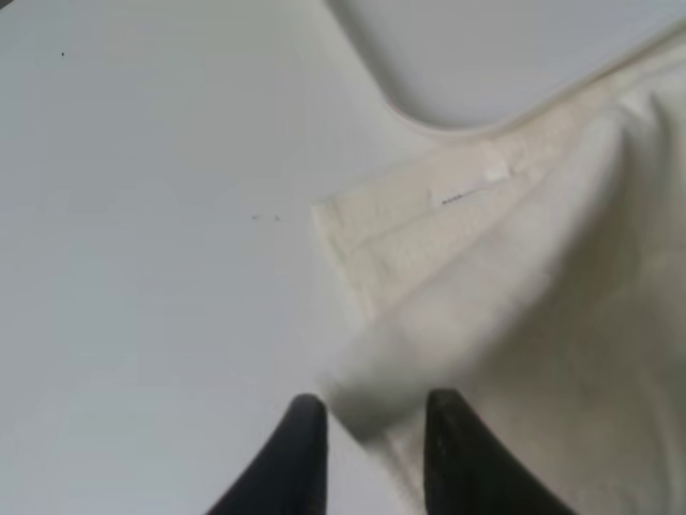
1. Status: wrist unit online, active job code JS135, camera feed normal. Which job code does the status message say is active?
Job code JS135
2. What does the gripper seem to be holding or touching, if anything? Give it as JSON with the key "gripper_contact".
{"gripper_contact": "cream-coloured fabric"}
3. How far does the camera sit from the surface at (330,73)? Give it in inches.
Close to 9.3 in.
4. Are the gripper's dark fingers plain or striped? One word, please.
Plain
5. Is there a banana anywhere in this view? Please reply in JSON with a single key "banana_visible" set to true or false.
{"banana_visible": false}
